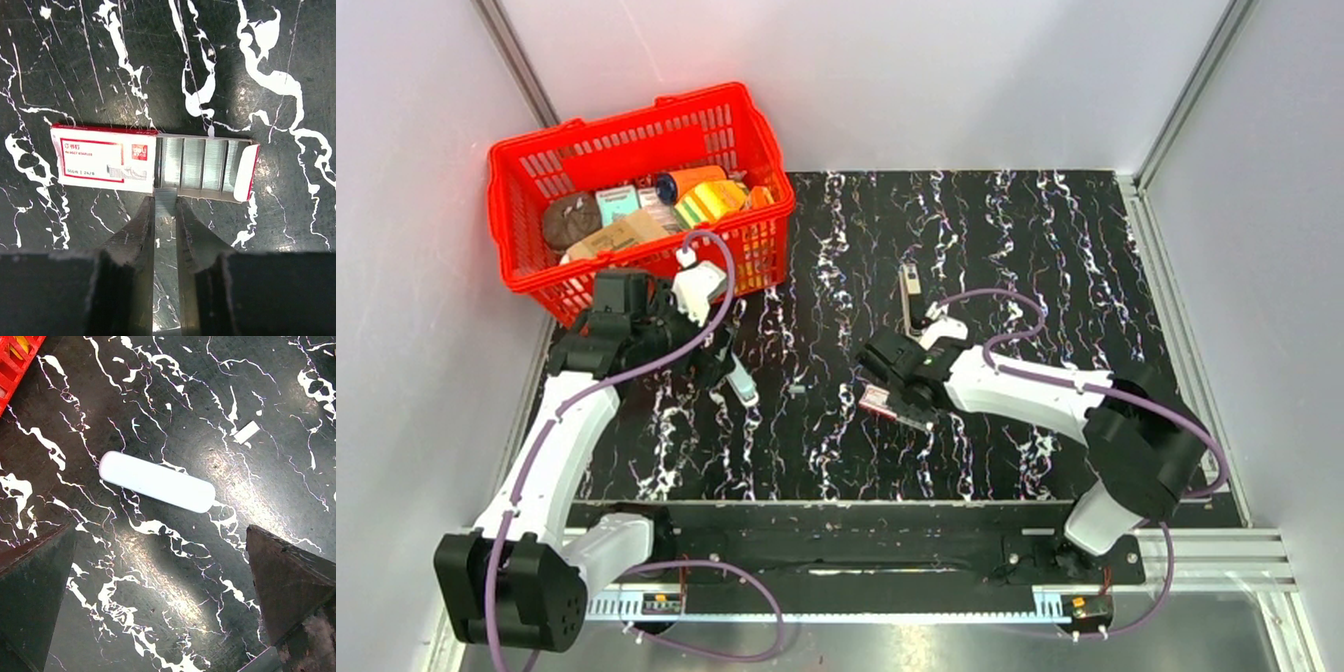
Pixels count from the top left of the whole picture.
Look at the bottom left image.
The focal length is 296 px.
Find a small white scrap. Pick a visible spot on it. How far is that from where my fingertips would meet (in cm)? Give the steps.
Where the fingertips would meet: pixel (159, 531), depth ~ 14.9 cm
Small white scrap: pixel (246, 432), depth ~ 29.5 cm
Ahead = object depth - fingertip depth = 29.5 - 14.9 = 14.6 cm
Right of the fingertips ~ 8.5 cm
Down from the fingertips ~ -8.0 cm
Straight-line distance = sqrt(ahead**2 + right**2 + down**2) = sqrt(14.6**2 + 8.5**2 + (-8.0)**2) = 18.7 cm
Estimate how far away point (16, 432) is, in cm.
29.6
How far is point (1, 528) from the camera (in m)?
0.299
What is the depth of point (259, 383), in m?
0.293
